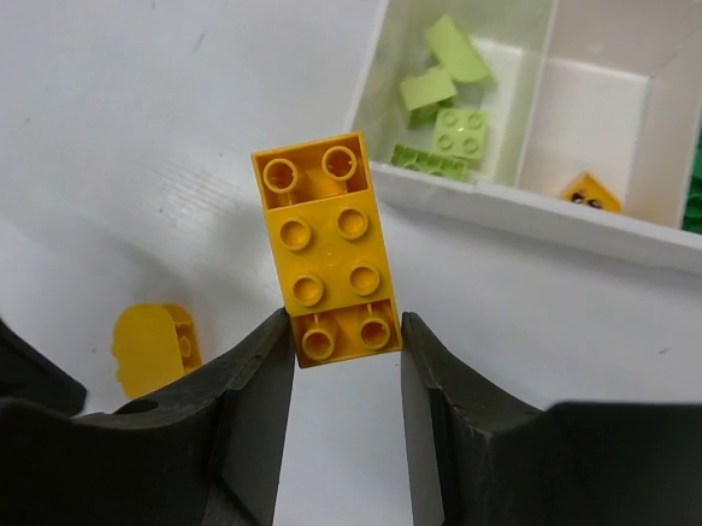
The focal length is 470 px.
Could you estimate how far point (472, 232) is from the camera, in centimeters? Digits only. 30.8
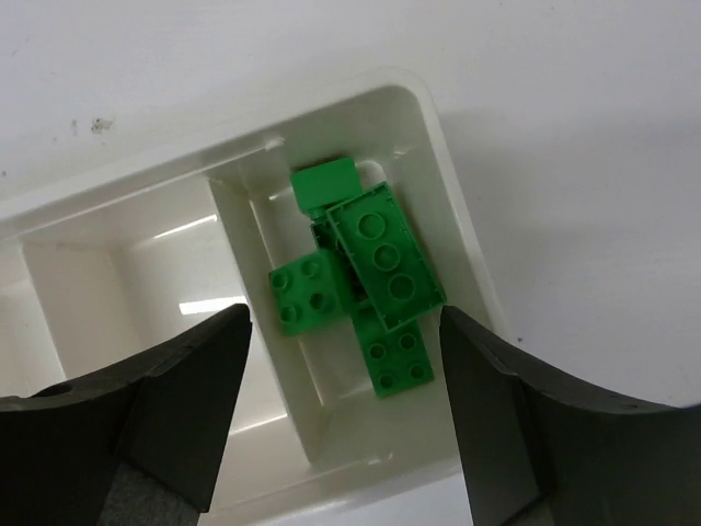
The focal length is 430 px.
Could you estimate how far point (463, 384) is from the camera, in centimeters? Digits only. 11.4
